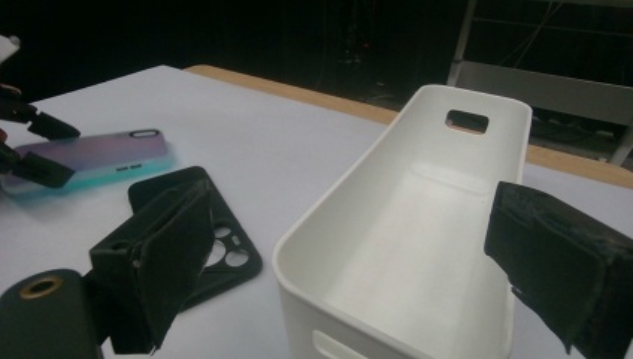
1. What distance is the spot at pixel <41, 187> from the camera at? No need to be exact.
The distance between the lens and the spot at pixel <41, 187> is 319mm.
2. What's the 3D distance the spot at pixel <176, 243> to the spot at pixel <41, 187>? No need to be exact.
The vector from the spot at pixel <176, 243> to the spot at pixel <41, 187> has a length of 343mm.
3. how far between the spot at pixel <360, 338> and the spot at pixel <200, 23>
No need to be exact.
The direct distance between the spot at pixel <360, 338> and the spot at pixel <200, 23> works out to 1670mm.
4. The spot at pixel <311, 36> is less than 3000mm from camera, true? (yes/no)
Yes
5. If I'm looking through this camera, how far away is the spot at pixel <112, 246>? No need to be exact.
The distance from the camera to the spot at pixel <112, 246> is 61mm.
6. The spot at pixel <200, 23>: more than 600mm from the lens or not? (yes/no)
Yes
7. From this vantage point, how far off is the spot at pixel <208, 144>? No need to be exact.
In this image, the depth of the spot at pixel <208, 144> is roughly 410mm.
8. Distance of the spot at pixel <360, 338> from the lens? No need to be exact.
The photo places the spot at pixel <360, 338> at a depth of 120mm.
